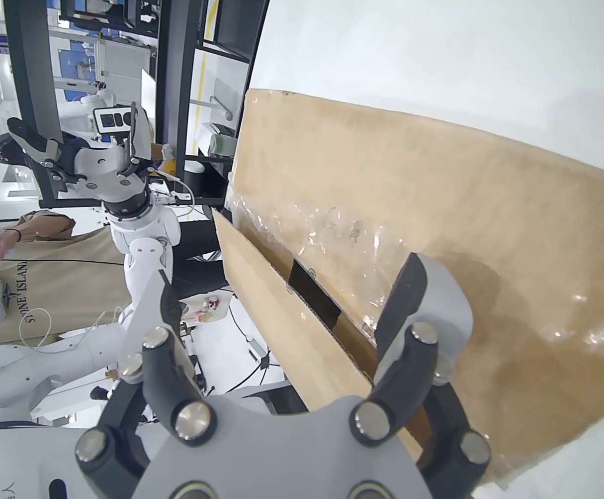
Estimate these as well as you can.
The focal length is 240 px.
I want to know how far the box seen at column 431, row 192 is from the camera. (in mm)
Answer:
116
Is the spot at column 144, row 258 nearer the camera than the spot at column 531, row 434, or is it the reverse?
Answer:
spot at column 531, row 434
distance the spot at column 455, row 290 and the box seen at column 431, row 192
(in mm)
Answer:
52
